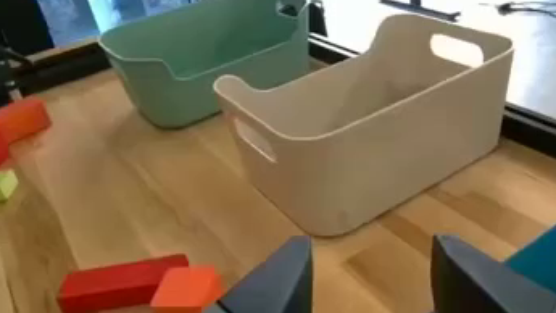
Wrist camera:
If the photo were mistakenly rotated 180 degrees and then flipped left-to-right, which side of centre would the red block @ <103, 287> be on, right or left?
=> Left.
For someone facing the camera, would it be right to tell them the orange block @ <190, 291> is on their left compared to the red block @ <103, 287>?
=> Yes.
